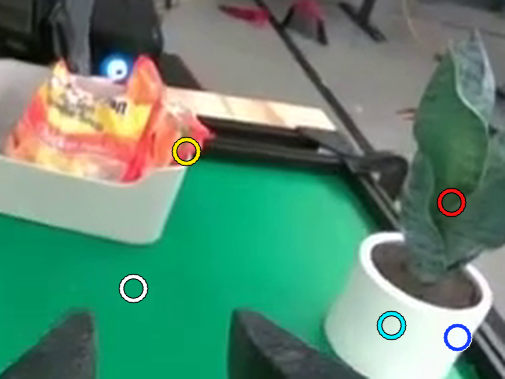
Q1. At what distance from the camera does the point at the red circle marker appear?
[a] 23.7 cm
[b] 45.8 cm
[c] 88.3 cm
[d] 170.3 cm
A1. [b] 45.8 cm

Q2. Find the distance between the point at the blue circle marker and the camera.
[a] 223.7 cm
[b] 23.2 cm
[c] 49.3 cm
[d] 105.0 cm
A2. [c] 49.3 cm

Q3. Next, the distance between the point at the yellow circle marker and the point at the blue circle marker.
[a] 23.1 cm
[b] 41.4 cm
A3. [a] 23.1 cm

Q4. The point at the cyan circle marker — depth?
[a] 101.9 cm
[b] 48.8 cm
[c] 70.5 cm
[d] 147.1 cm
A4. [b] 48.8 cm

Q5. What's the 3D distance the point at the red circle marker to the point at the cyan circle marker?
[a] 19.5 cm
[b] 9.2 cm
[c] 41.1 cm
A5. [b] 9.2 cm

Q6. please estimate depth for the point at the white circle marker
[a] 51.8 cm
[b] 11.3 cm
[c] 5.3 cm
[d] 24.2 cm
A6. [a] 51.8 cm

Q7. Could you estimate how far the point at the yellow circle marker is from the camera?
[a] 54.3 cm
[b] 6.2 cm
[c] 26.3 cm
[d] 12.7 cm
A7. [a] 54.3 cm

